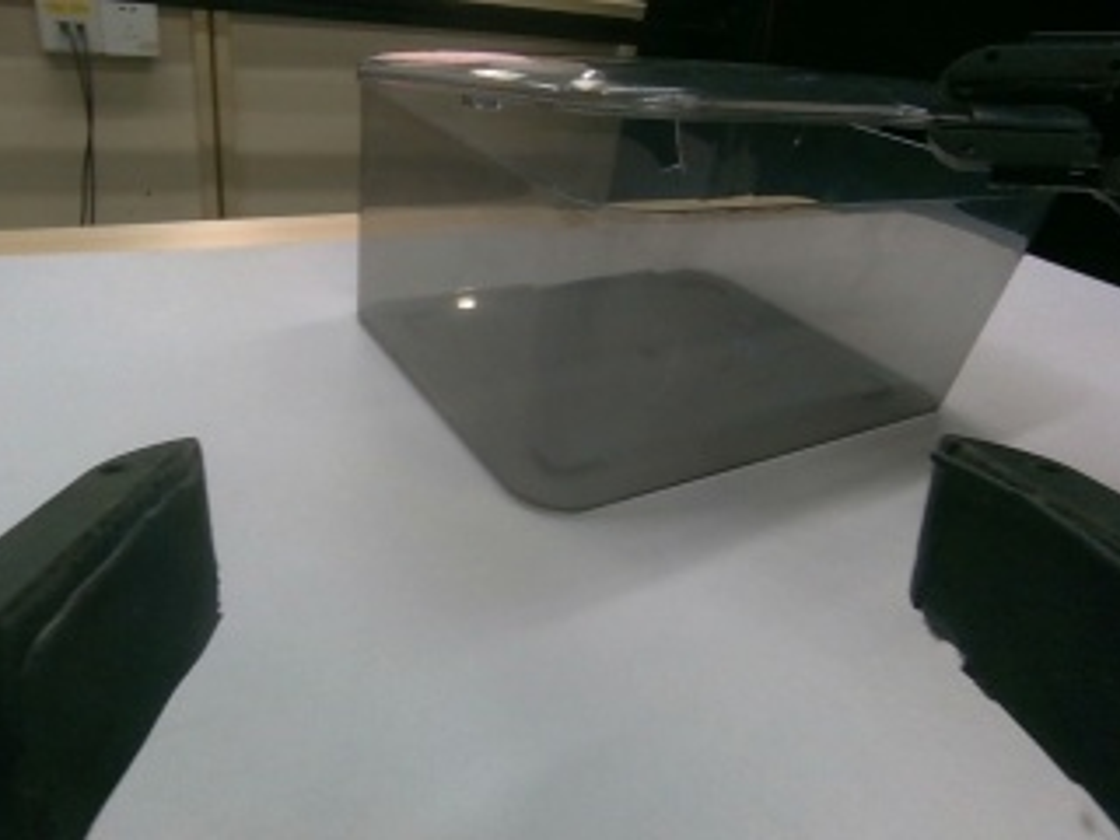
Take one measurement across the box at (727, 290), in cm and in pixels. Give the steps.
True size ≈ 25.0 cm
Edges: (363, 274), (996, 303)
Apparent size = √((996 − 363)² + (303 − 274)²) = 634 px
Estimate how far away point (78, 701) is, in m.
0.06
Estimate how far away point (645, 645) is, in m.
0.20
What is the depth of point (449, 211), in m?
0.24
